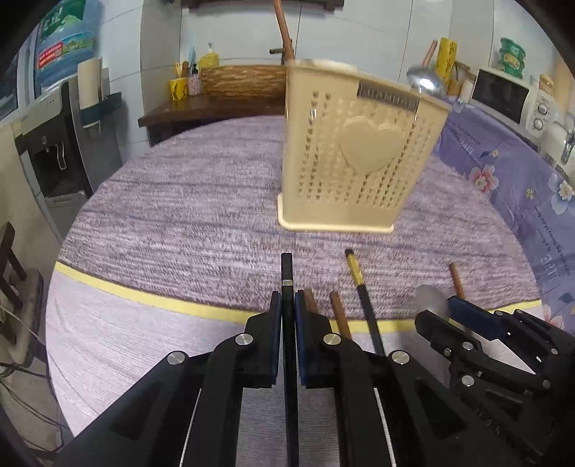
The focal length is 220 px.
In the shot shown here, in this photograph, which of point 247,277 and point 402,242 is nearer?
point 247,277

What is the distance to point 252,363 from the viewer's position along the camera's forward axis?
0.223 feet

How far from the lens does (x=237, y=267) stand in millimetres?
184

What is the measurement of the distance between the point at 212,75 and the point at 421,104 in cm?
72.5

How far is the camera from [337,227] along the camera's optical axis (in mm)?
224

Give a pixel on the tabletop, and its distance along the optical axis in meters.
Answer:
(179,215), 0.221 meters

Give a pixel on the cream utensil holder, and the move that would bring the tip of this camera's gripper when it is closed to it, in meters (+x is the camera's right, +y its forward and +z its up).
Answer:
(355, 158), offset (0.055, 0.033, 0.102)

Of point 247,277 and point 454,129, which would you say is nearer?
point 247,277

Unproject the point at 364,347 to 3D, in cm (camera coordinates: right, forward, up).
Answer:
(5.7, 14.2, -7.9)

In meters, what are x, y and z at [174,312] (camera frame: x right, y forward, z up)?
(-0.087, 0.147, -0.055)

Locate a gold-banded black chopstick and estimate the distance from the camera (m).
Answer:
(354, 271), 0.187 m

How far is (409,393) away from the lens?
45 mm

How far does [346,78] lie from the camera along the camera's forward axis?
115 millimetres

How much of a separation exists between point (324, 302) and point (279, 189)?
15.7 centimetres

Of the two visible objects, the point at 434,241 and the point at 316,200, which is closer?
the point at 316,200

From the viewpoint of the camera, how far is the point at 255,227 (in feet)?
0.716

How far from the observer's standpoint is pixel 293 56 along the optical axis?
0.781 metres

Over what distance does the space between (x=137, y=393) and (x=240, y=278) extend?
0.443ft

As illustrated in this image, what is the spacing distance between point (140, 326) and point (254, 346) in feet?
0.397

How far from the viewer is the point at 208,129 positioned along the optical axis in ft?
1.349
